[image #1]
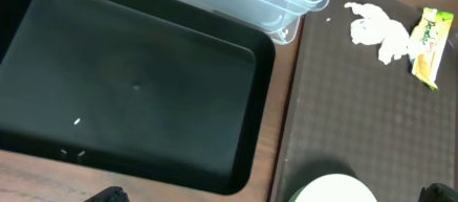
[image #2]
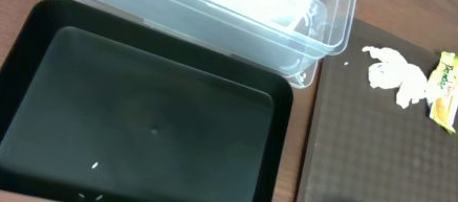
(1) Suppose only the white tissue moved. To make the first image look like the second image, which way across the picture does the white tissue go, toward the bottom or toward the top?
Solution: toward the bottom
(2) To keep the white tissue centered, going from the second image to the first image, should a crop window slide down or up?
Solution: up
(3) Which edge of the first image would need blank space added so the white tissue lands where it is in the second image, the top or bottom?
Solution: top
